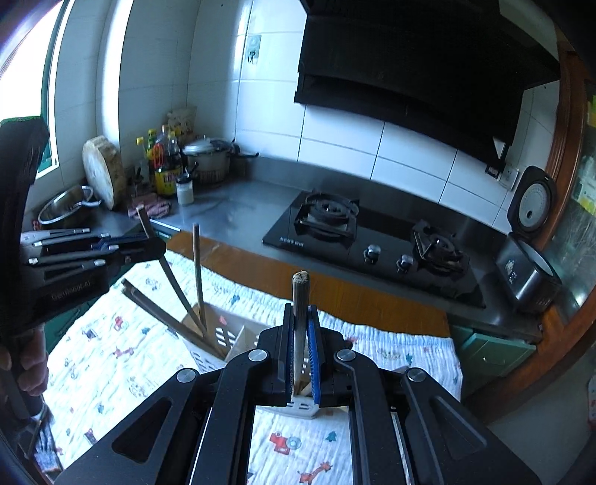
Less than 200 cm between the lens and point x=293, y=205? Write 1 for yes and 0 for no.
1
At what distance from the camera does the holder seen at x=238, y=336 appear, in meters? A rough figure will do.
In camera coordinates, the holder seen at x=238, y=336 has a depth of 0.26 m.
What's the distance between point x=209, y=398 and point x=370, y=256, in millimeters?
Point x=370, y=256 lies at a distance from point x=209, y=398 of about 636 mm.
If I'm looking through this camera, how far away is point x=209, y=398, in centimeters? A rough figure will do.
In camera coordinates, point x=209, y=398 has a depth of 7 cm.
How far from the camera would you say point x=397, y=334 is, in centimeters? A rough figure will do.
Along the camera's viewing axis, point x=397, y=334 is 43 cm out.
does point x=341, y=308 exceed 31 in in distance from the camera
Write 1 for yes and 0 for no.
0
